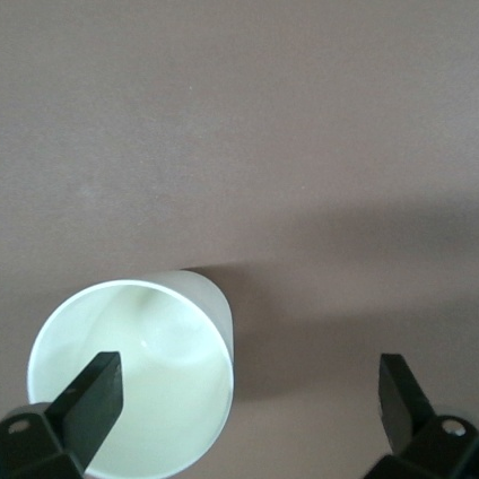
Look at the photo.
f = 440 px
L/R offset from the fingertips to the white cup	Left by 5.1 cm
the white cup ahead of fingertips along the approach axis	7.6 cm
